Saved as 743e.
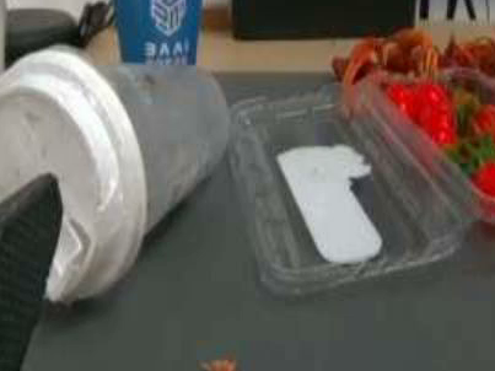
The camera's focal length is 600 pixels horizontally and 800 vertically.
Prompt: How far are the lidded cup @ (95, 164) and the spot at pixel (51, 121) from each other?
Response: 2.5cm

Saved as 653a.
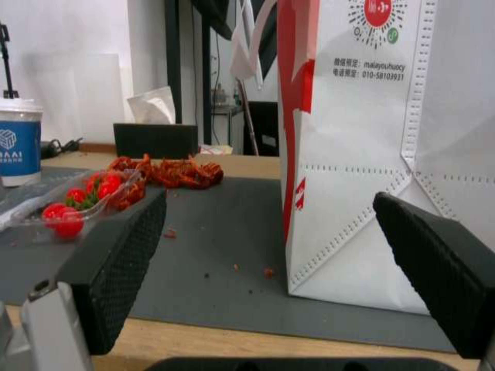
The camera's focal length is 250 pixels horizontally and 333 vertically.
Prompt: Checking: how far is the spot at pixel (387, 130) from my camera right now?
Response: 20.4cm

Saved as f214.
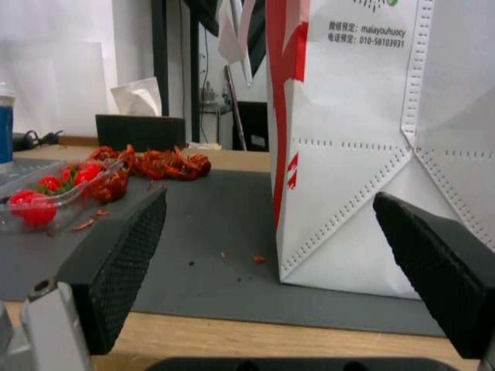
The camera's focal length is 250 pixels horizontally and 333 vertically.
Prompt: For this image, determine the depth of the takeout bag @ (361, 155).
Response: 19.6cm

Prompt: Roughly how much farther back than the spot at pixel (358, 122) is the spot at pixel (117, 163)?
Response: 26.6cm

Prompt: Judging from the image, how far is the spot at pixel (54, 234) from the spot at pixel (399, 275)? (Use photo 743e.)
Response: 21.8cm

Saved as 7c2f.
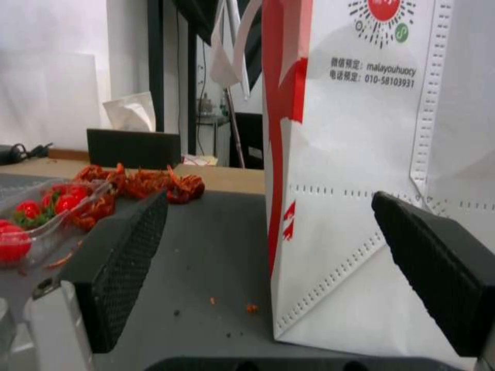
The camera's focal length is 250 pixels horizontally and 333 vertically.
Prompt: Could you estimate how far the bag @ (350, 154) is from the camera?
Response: 17.1cm

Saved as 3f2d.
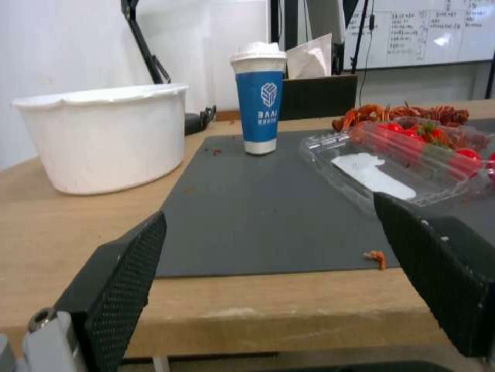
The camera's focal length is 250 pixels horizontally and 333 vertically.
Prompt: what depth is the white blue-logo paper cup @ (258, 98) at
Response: 38.1cm

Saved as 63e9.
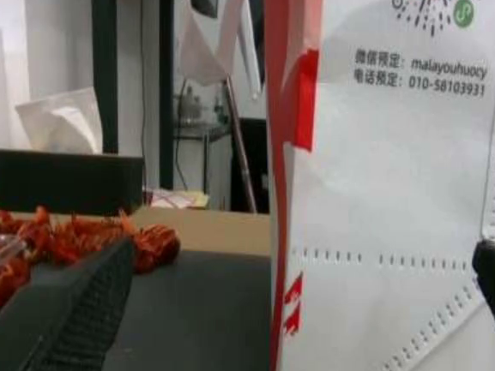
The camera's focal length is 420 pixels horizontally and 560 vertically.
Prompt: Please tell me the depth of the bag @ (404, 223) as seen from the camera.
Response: 17.9cm

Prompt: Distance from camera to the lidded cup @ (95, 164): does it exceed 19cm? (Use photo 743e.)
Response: yes

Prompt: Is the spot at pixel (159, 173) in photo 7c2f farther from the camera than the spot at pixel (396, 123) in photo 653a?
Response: yes

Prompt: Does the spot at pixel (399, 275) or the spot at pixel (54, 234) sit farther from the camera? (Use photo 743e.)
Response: the spot at pixel (399, 275)

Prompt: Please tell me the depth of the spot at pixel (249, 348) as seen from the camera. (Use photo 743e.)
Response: 26.2cm

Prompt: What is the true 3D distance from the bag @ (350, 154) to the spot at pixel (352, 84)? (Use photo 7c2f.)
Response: 3.4cm

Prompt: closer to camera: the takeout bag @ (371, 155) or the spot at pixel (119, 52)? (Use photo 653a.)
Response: the takeout bag @ (371, 155)

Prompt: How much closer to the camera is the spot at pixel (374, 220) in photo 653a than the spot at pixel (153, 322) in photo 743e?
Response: 6.0cm

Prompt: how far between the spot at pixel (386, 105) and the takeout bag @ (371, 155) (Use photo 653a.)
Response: 3.2cm

